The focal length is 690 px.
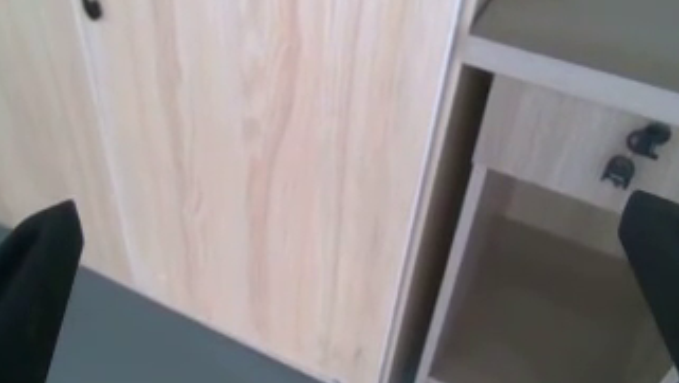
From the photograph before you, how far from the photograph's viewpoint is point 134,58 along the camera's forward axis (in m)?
0.761

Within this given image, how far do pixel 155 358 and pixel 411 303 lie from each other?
0.447 meters

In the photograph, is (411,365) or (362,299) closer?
(362,299)

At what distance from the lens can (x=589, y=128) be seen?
0.612m

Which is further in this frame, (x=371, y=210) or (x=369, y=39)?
(x=371, y=210)

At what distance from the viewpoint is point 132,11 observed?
0.721m

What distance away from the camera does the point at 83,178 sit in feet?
3.102

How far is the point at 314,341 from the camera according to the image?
0.955 meters

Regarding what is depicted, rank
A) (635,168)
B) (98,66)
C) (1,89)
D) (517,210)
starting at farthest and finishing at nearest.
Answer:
(517,210)
(1,89)
(98,66)
(635,168)

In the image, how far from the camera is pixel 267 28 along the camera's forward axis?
66.7 centimetres

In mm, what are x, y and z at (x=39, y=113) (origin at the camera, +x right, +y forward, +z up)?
(-391, 897, 102)

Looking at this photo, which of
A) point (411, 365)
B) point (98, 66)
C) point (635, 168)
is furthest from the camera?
point (411, 365)

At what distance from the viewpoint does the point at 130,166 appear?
0.883m

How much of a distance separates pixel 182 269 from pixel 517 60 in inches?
22.76

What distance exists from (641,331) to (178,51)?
2.378 feet

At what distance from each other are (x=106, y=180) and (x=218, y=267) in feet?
0.627

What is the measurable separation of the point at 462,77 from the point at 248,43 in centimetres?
20.7

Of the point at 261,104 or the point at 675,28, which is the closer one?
the point at 675,28

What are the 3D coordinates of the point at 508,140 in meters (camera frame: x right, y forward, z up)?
(0.153, 0.652, 0.044)

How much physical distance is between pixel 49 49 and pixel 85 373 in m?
0.501

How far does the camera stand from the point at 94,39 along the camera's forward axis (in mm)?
771

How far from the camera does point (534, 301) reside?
1068 millimetres

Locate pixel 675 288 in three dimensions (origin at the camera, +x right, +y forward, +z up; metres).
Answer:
(0.054, 0.116, -0.016)
